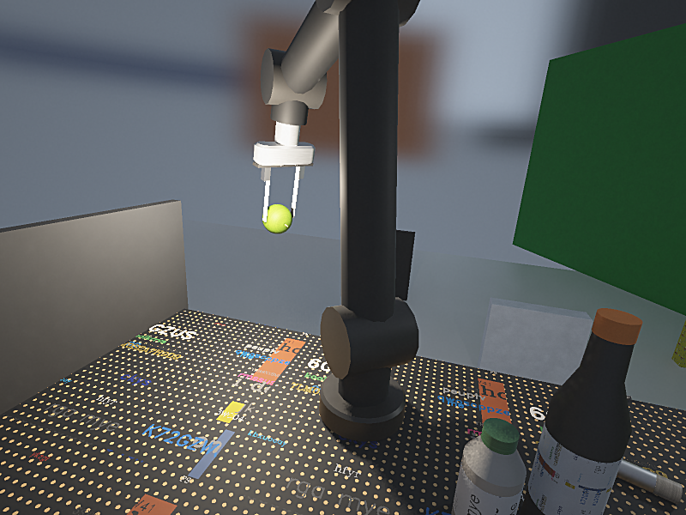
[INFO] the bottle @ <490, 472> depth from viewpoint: 318 millimeters
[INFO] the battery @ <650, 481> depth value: 403 millimeters
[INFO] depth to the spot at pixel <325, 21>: 455 millimeters
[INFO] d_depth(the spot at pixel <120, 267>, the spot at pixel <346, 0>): 220 millimeters
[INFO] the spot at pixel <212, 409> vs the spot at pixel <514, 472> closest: the spot at pixel <514, 472>
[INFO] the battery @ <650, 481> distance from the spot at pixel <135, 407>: 619 millimeters
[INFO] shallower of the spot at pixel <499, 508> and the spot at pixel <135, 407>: the spot at pixel <499, 508>
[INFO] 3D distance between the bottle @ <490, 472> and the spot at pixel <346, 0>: 475 millimeters
